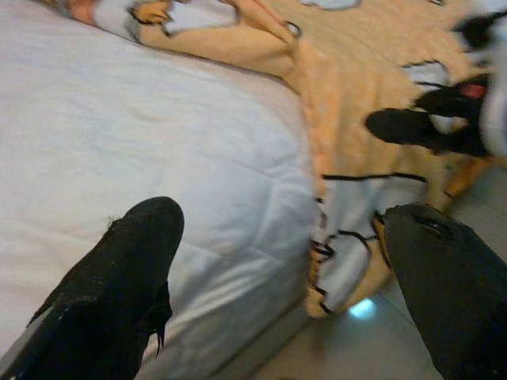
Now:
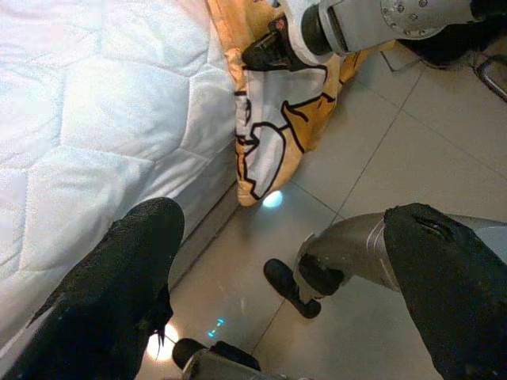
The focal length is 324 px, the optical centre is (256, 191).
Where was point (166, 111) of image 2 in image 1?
[245, 208]
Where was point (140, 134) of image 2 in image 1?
[215, 227]
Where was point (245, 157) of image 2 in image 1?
[320, 265]
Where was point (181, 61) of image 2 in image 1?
[269, 163]
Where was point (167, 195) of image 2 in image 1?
[231, 293]
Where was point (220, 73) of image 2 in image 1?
[305, 177]
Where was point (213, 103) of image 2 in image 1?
[294, 206]
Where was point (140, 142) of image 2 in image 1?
[213, 236]
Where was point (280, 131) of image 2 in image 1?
[366, 241]
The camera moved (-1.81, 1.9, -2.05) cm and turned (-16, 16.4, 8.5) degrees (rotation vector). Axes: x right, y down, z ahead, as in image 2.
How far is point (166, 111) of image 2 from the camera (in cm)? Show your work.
In image 1: (245, 208)
Lens distortion: small
With the camera's turn undone = (245, 208) rotated by (16, -16.4, -8.5) degrees = (143, 123)
Parallax in x = 143 - 166 = -23 px
Pixels from centre = 143 - 256 = -113 px
Depth = (focal length * move right - pixels from centre * move ahead) / parallax = (324 * (-1.81) - (-113) * (-2.05)) / (-23) = (-586.44 - 231.65) / (-23) = -818.09 / (-23) = 35.6 cm
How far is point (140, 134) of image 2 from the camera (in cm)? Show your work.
In image 1: (215, 227)
Lens distortion: small
With the camera's turn undone = (215, 227) rotated by (16, -16.4, -8.5) degrees = (113, 148)
Parallax in x = 113 - 140 = -27 px
Pixels from centre = 113 - 256 = -143 px
Depth = (focal length * move right - pixels from centre * move ahead) / parallax = (324 * (-1.81) - (-143) * (-2.05)) / (-27) = (-586.44 - 293.15) / (-27) = -879.59 / (-27) = 32.6 cm
